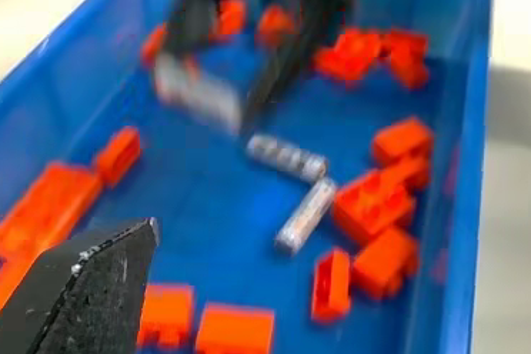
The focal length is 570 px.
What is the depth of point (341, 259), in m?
0.26
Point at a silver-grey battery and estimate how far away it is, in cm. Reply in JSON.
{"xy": [314, 207], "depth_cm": 28.4}
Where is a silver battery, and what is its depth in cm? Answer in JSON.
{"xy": [279, 154], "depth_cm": 31.2}
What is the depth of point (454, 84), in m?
0.34
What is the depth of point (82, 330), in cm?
7.1
